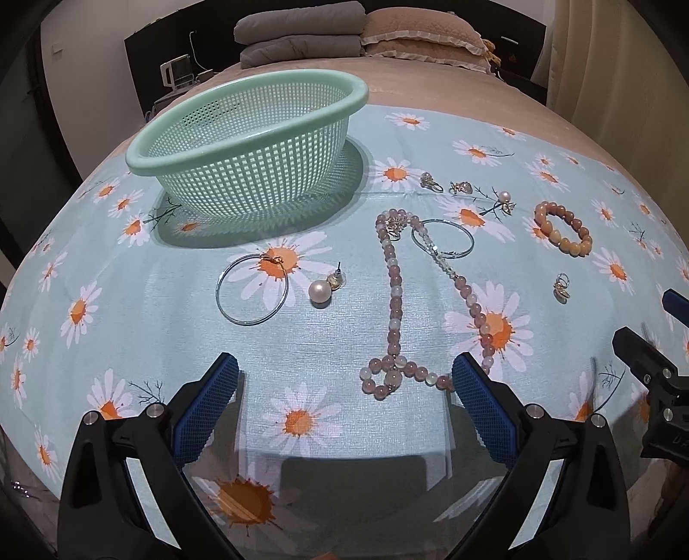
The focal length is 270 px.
- point (442, 191) / point (322, 459) distance (mm): 213
- point (435, 178) / point (497, 258) distance (mm): 97
- point (132, 182) / point (393, 261) distance (mm): 352
- point (132, 182) distance from lens (mm): 256
- point (497, 258) camera depth (mm): 164
- nearer to lens (point (435, 178) / point (552, 410)): point (552, 410)
- lens-to-point (393, 261) distance (mm): 161
